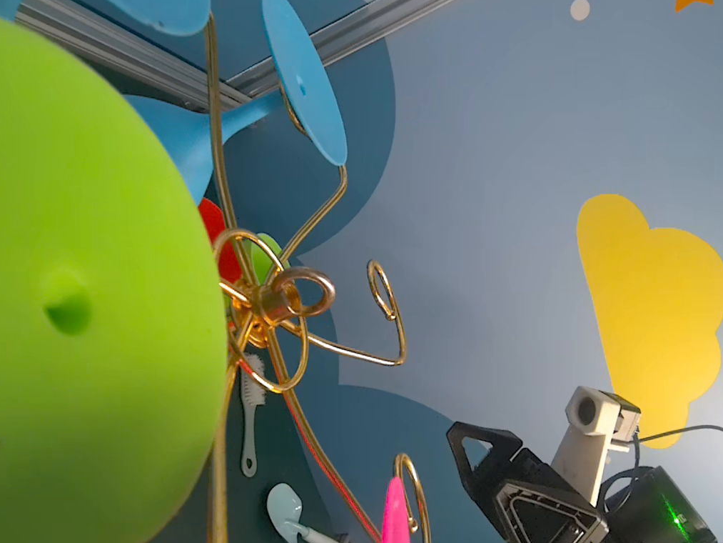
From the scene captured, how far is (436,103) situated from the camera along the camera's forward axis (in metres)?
0.72

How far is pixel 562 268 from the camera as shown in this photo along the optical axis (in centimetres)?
69.6

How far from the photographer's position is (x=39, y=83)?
0.257ft

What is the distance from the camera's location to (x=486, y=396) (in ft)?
2.44

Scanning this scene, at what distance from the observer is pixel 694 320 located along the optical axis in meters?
0.65

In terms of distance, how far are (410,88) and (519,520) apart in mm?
580

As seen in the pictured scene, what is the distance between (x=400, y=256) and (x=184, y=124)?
542 mm

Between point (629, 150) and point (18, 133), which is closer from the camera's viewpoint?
point (18, 133)

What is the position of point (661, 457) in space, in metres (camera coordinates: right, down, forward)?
(0.451, 0.261, 0.679)

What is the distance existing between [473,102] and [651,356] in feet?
1.42

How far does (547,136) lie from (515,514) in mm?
511

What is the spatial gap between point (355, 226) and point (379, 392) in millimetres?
259

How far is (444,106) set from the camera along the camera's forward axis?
28.37 inches

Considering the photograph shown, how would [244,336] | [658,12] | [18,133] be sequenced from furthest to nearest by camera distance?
[658,12]
[244,336]
[18,133]

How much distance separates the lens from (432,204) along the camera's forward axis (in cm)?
74.1

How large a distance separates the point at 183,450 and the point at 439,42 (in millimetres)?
727

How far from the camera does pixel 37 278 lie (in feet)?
0.23

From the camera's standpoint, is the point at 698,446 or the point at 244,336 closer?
the point at 244,336

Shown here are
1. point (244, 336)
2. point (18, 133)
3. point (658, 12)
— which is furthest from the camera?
point (658, 12)

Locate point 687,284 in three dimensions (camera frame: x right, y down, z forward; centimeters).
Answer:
(46.1, 1.9, 65.2)

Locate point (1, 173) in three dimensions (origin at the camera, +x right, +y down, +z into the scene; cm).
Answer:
(-4.9, -1.2, 7.0)

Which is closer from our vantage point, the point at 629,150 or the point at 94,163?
the point at 94,163

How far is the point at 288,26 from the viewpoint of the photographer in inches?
9.05
